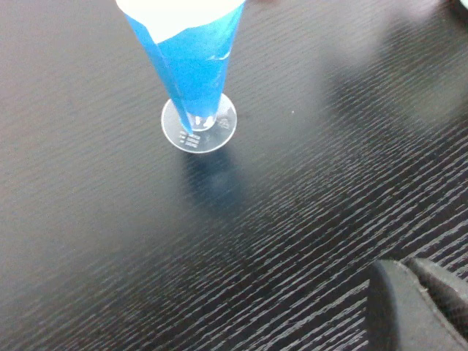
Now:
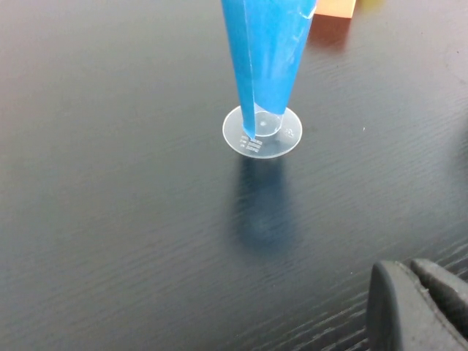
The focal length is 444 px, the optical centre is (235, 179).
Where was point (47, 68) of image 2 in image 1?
out of view
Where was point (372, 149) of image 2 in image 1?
[298, 134]
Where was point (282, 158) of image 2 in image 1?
[219, 151]
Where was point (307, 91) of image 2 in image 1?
[240, 70]
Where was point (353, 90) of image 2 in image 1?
[283, 65]
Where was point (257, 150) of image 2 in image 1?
[195, 145]
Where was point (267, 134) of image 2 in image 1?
[203, 129]
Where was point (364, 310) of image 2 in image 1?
[287, 293]
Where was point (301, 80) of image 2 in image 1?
[234, 57]
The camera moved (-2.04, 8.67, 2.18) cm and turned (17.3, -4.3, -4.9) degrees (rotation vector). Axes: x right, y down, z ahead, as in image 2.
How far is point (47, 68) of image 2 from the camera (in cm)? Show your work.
Match in image 1: out of view, so can't triangulate
Estimated depth ~ 34.8 cm
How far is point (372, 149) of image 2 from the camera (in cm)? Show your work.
Match in image 1: (298, 134)
Lens distortion: small
Without the rotation = (298, 134) rotated by (-17.3, 4.3, 4.9) degrees = (332, 277)
Parallax in y = 277 - 149 = 128 px
Pixels from centre = 277 - 179 = 98 px
Depth = (focal length * move down - pixels from centre * move ahead) / parallax = (444 * 8.67 - 98 * 2.18) / 128 = (3849.48 - 213.64) / 128 = 3635.84 / 128 = 28.4 cm
